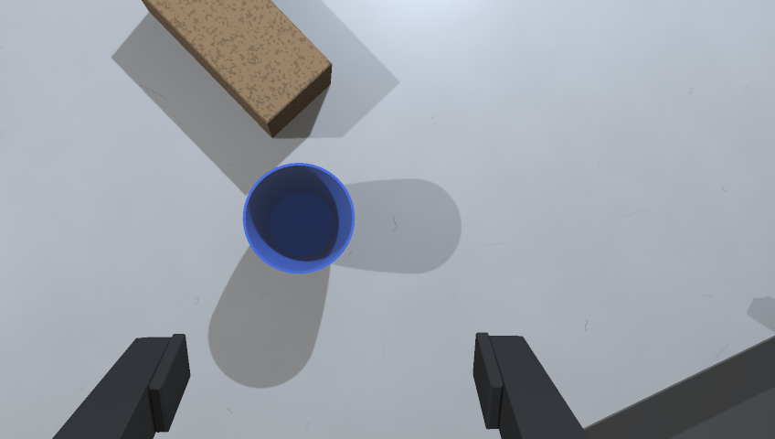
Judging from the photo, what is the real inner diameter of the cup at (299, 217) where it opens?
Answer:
2.1 inches
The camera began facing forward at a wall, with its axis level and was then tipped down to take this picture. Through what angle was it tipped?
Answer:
83 degrees
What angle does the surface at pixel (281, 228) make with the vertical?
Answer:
90 degrees
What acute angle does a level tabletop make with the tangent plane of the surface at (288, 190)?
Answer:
77 degrees
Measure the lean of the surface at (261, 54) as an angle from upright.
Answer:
90 degrees
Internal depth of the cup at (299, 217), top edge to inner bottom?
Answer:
2.3 inches
